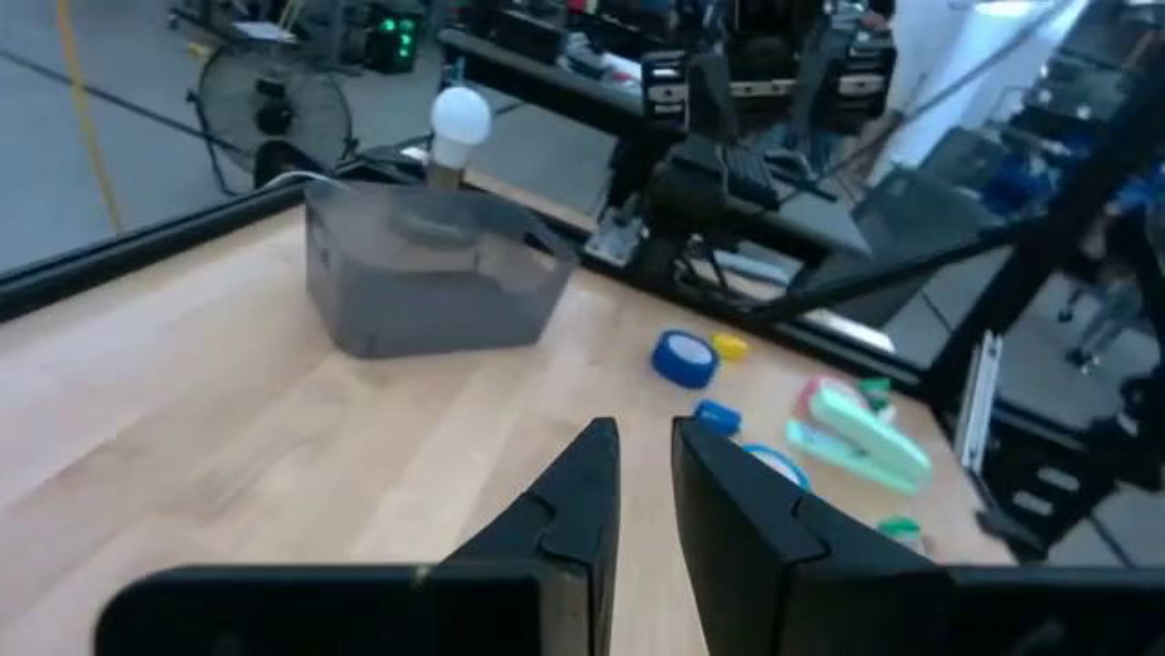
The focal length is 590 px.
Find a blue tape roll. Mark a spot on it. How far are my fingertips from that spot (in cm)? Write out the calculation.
Where the fingertips would meet: pixel (641, 437), depth ≈ 11.0 cm
Blue tape roll: pixel (685, 361), depth ≈ 53.5 cm
Forward = object depth - fingertip depth = 53.5 - 11.0 = 42.5 cm
Right of the fingertips ≈ 7.9 cm
Down from the fingertips ≈ 0.6 cm
Straight-line distance = sqrt(forward^2 + right^2 + down^2) = sqrt(42.5^2 + 7.9^2 + 0.6^2) = 43.2 cm
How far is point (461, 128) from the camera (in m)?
0.57
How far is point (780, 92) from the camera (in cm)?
44.4
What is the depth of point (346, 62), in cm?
436.1
